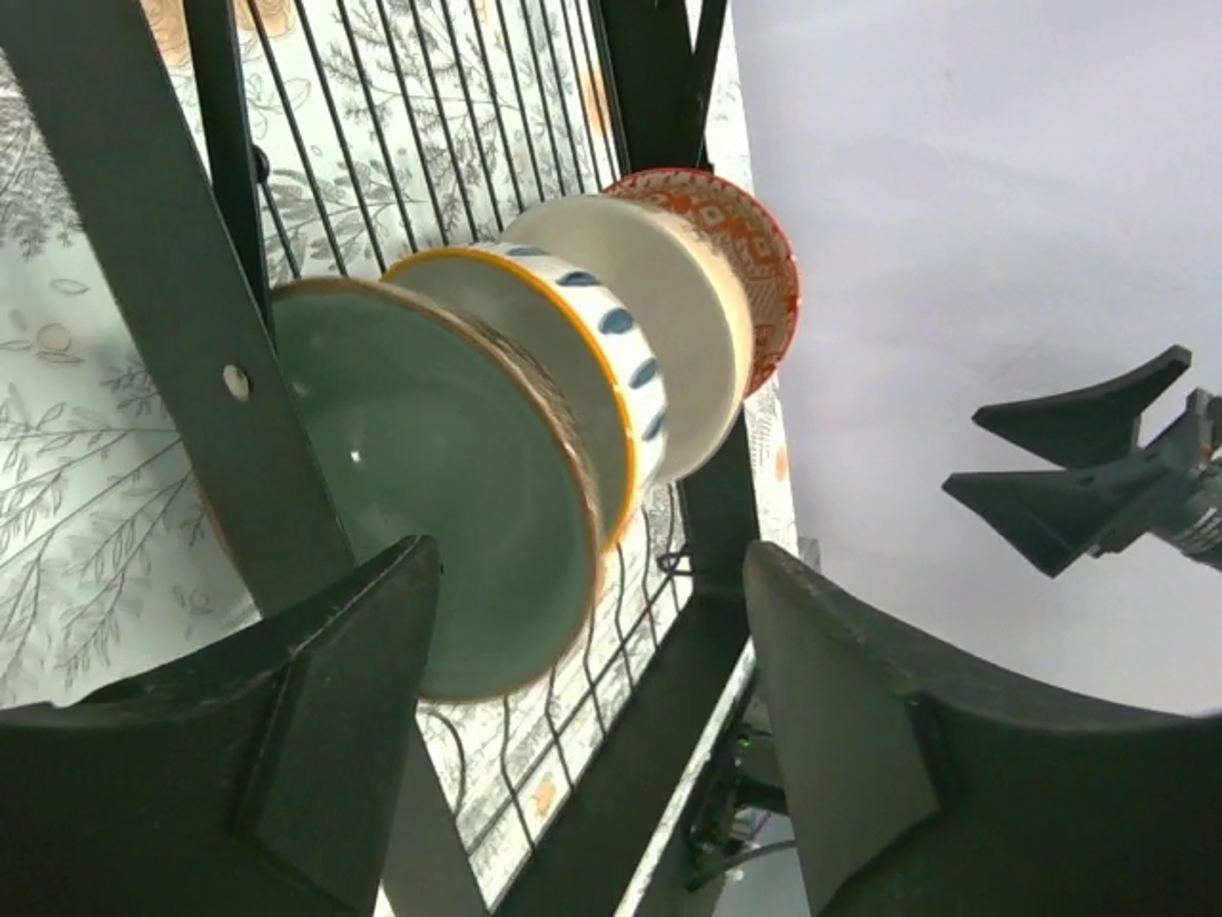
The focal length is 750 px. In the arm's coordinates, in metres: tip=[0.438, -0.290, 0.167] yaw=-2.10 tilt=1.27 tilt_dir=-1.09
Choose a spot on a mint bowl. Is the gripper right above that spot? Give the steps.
Mint bowl: pixel (430, 480)
Spot straight below the gripper: (297, 545)
Error right in the picture: about 0.010 m
Error up in the picture: about 0.016 m
Picture right, in the arm's axes = (cos(yaw), sin(yaw)) = (cos(-2.10), sin(-2.10)) = (-0.505, -0.863)
Picture up, in the arm's axes = (-sin(yaw), cos(yaw)) = (0.863, -0.505)
Move = error right * picture right + error up * picture up = 0.010 * (-0.505, -0.863) + 0.016 * (0.863, -0.505) = (0.009, -0.017) m
Target = tip + move = (0.438, -0.290) + (0.009, -0.017) = (0.447, -0.307) m
Distance to move = sqrt(0.009^2 + (-0.017)^2) = 0.019 m
Lined up (within 0.02 m)? 0.019 < 0.02, so yes
